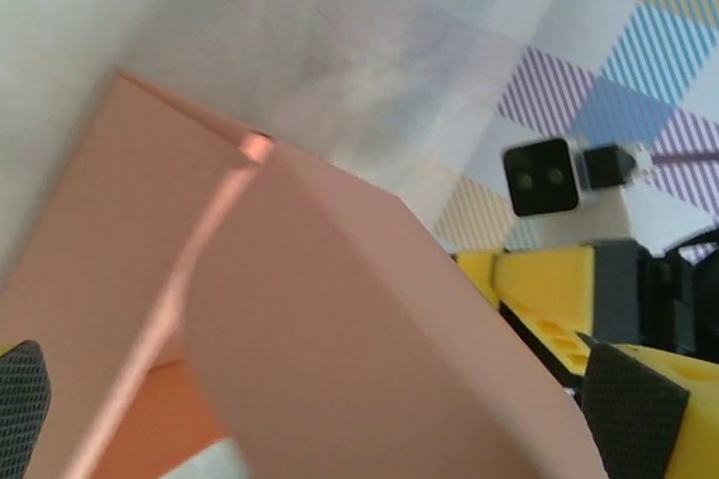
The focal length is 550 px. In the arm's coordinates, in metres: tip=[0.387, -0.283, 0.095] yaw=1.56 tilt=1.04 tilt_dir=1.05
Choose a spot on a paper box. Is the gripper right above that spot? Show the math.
Paper box: at (363, 374)
Going straight down, the gripper lands at: (27, 179)
Gap right in the picture: about 0.007 m
Gap up in the picture: about -0.007 m
Picture right, in the arm's axes = (cos(yaw), sin(yaw)) = (cos(1.56), sin(1.56)) = (0.011, 1.000)
Picture up, in the arm's axes = (-sin(yaw), cos(yaw)) = (-1.000, 0.011)
Move = gap right * picture right + gap up * picture up = 0.007 * (0.011, 1.000) + (-0.007) * (-1.000, 0.011) = (0.007, 0.007) m
Goal = tip + move = (0.387, -0.283) + (0.007, 0.007) = (0.394, -0.276) m
Length of the move = sqrt(0.007^2 + 0.007^2) = 0.010 m
Lined up (within 0.02 m)? 0.010 < 0.02, so yes
